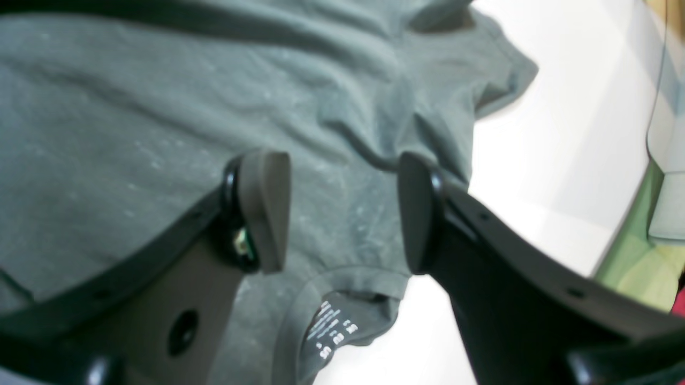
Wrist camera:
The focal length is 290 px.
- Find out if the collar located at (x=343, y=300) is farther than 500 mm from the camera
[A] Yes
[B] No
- [B]
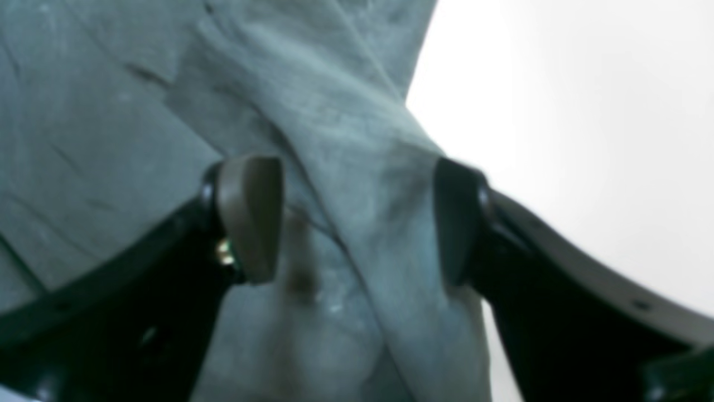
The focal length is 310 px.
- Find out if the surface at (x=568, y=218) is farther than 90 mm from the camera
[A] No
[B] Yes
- [B]
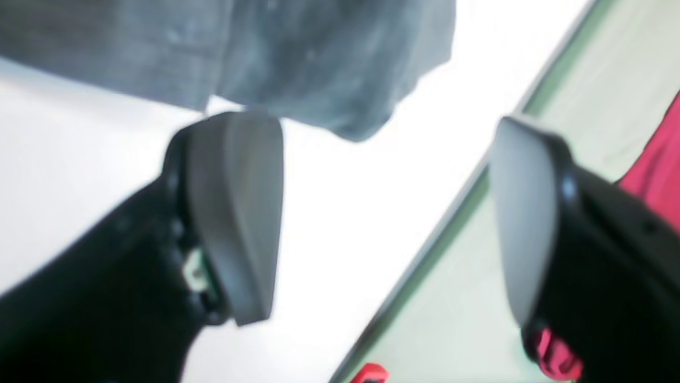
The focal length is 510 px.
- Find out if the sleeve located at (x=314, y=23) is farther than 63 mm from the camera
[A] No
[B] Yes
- [B]
